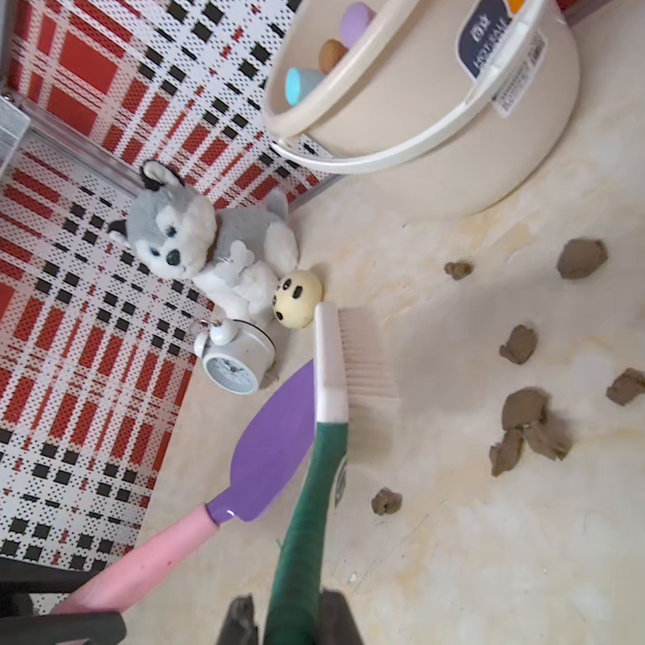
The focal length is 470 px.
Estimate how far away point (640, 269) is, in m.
0.28
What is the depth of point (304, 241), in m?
0.67
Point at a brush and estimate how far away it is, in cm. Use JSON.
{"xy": [355, 381], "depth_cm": 16.4}
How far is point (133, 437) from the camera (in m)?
0.82
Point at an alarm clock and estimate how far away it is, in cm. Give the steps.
Pixel: (234, 349)
Endpoints: (197, 336), (266, 370)
Size in pixels = sqrt((266 - 197)**2 + (370 - 336)**2) = 77 px
Physical size ~ 9.5 cm
Distance = focal length * physical size / size in pixels = 470 * 9.5 / 77 = 58.0 cm
